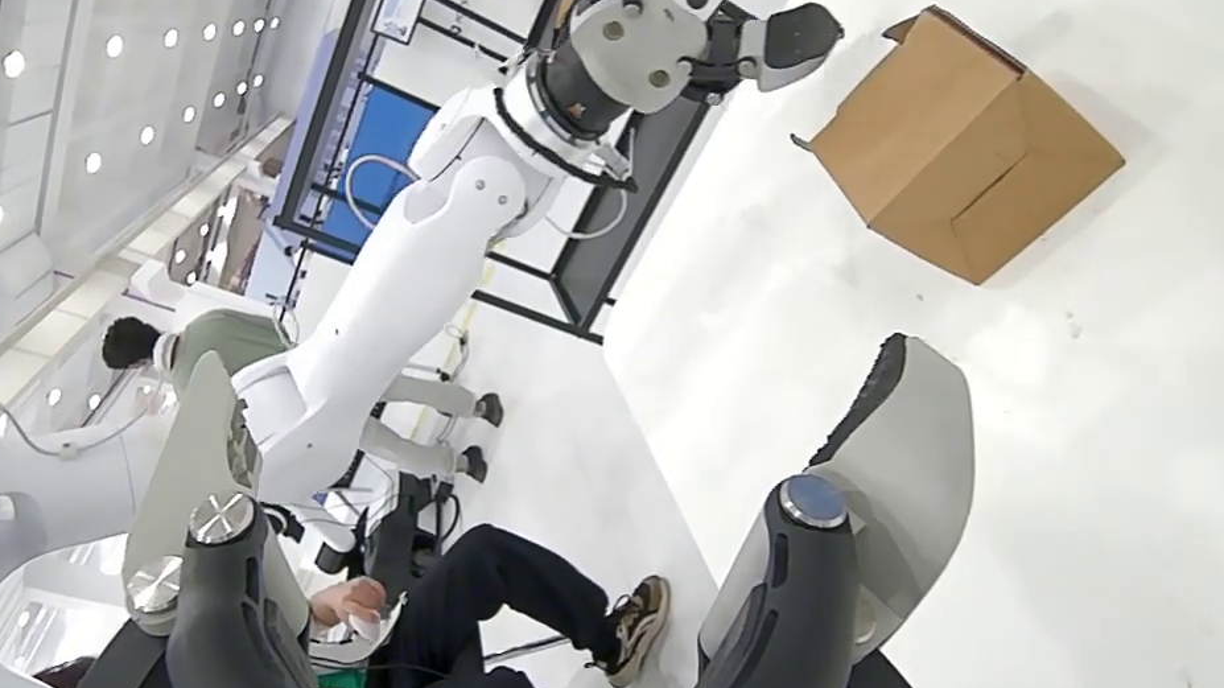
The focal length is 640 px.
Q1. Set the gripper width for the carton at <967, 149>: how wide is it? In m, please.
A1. 0.116 m

